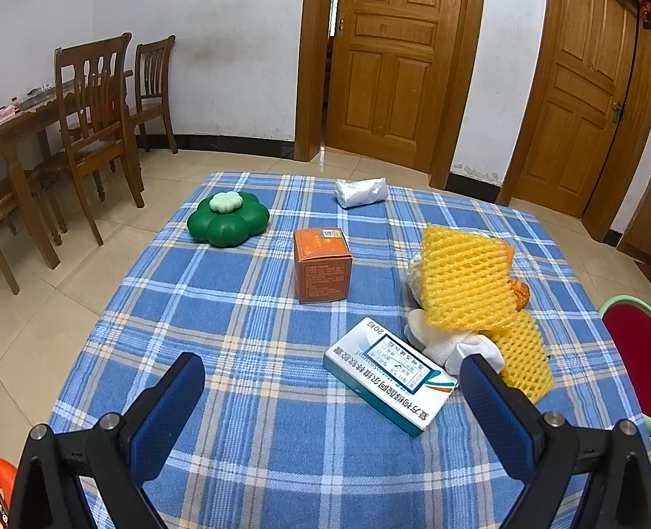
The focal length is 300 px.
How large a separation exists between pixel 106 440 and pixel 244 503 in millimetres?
135

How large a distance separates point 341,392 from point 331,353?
1.22 inches

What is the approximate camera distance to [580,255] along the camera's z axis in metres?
1.373

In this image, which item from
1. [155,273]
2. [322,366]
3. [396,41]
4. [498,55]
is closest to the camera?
[322,366]

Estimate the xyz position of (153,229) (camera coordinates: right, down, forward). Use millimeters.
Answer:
(-839, -174, 1312)

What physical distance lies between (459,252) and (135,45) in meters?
2.653

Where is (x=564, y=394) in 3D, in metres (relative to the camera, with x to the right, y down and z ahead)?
(0.215, 0.118, 0.192)

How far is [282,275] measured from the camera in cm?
29.6

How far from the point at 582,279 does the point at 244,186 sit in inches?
67.06

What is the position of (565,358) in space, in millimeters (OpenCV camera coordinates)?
(238, 93, 221)

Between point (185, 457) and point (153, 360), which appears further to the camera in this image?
point (153, 360)

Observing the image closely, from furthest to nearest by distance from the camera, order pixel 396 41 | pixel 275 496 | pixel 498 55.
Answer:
pixel 396 41 > pixel 498 55 > pixel 275 496

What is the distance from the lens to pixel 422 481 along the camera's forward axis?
15.4 cm

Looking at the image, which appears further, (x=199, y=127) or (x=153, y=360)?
(x=199, y=127)

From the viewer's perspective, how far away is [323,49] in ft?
5.096

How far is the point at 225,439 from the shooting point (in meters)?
0.171

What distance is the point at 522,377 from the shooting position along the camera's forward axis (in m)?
0.188

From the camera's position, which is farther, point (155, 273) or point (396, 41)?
point (396, 41)

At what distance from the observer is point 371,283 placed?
294mm

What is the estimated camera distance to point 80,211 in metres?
1.410

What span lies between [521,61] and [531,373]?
175.3 centimetres

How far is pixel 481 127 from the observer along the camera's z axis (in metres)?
1.449

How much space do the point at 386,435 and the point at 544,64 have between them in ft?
6.287
